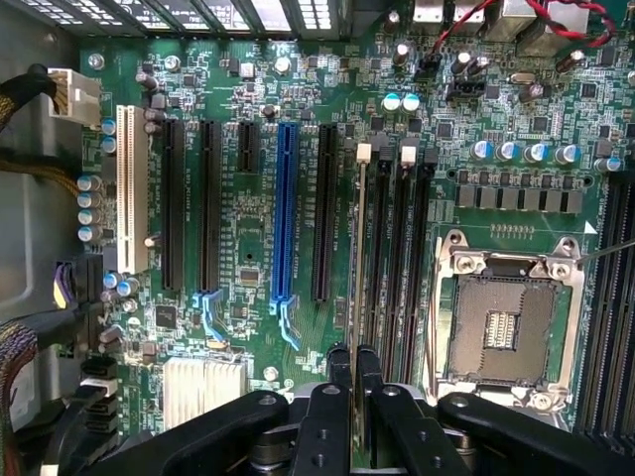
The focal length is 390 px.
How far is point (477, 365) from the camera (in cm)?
20.6
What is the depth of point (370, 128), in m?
0.198
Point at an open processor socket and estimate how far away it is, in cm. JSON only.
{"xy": [501, 332], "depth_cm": 20.4}
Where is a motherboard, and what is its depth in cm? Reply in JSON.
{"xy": [249, 228], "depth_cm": 21.0}
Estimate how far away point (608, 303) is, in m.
0.193
